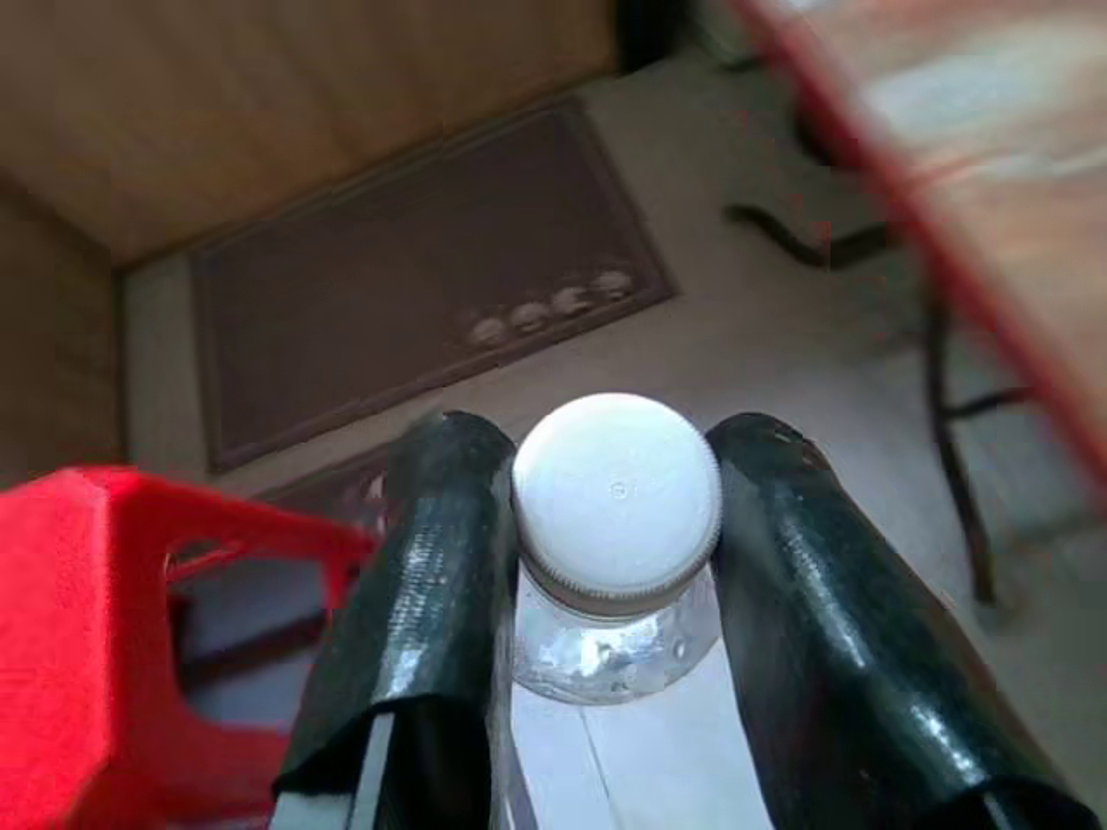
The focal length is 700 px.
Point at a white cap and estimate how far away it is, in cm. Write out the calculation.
Position in the image: (616, 476)
Opposite edges: (616, 395), (616, 614)
Size in the image = 614 - 395 = 219 px
Real size: about 2.8 cm
Depth = focal length * real size / size in the image = 700 * 2.8 / 219 = 8.9 cm
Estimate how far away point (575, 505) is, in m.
0.09
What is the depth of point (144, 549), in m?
0.59
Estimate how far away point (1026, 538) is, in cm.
81.2
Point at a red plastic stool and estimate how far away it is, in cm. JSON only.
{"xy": [106, 747], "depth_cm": 48.8}
